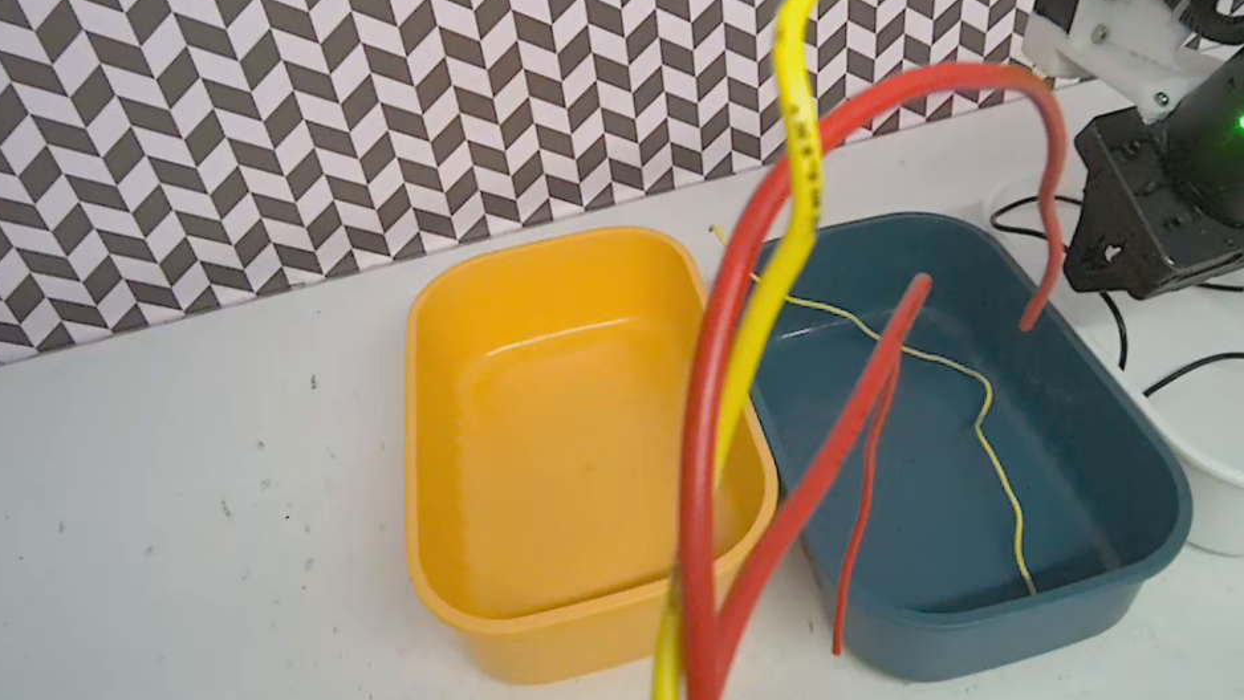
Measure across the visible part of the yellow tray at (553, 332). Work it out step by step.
True size ≈ 26.3 cm
Edge pixels: (555, 237), (555, 679)
Size in pixels = 679 - 237 = 442 px
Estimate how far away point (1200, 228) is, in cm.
34.5
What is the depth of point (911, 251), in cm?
55.7
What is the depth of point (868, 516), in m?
0.45
